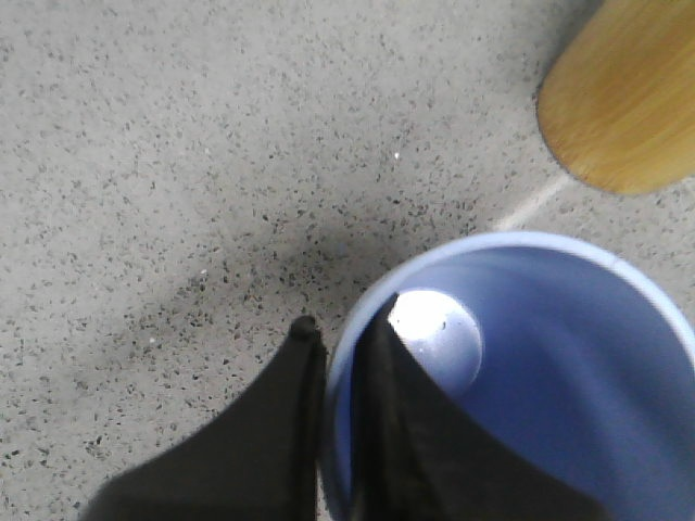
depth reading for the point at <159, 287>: 236 millimeters
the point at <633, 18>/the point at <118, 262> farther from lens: the point at <118, 262>
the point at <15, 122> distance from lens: 250 millimeters
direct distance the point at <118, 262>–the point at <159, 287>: 21 millimeters
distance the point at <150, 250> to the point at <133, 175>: 37 millimeters
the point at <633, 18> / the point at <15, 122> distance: 262 millimeters
